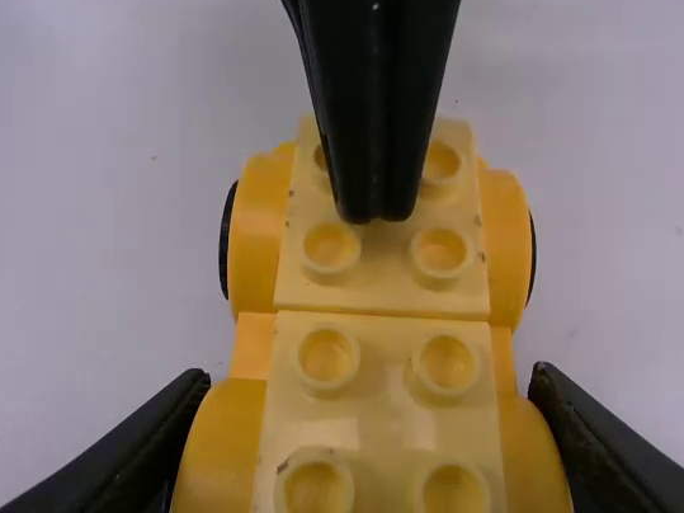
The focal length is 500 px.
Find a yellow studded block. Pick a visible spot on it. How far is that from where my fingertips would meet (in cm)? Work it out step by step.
Where the fingertips would meet: pixel (365, 396), depth ≈ 9.5 cm
Yellow studded block: pixel (381, 420), depth ≈ 6.3 cm
Forward = object depth − fingertip depth = 6.3 − 9.5 = -3.2 cm
Right of the fingertips ≈ 0.2 cm
Down from the fingertips ≈ -0.9 cm
Straight-line distance = √(forward² + right² + down²) = √((-3.2)² + 0.2² + (-0.9)²) = 3.3 cm
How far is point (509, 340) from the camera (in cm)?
8.4
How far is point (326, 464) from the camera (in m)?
0.06
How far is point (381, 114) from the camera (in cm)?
6.1
